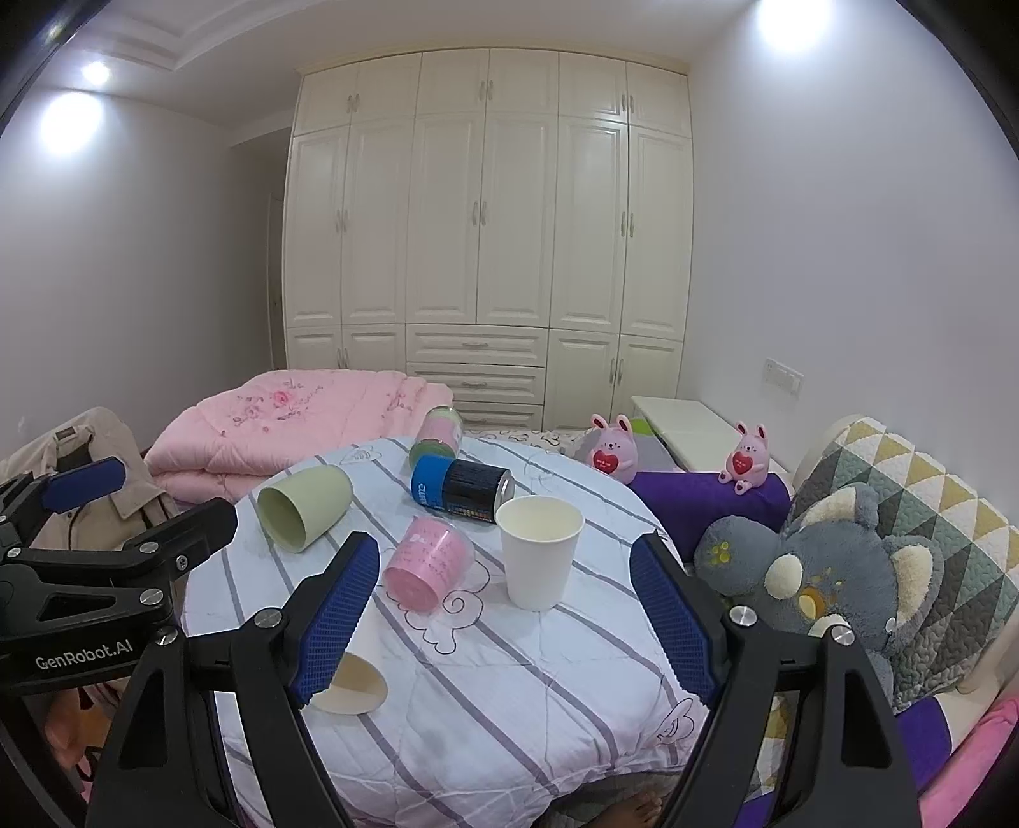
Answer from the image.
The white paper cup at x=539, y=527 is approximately 6.0 cm in width.
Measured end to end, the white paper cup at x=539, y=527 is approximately 9.9 cm.
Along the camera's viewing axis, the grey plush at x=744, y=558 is 66.9 cm out.
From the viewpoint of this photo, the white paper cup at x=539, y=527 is 34.7 cm away.
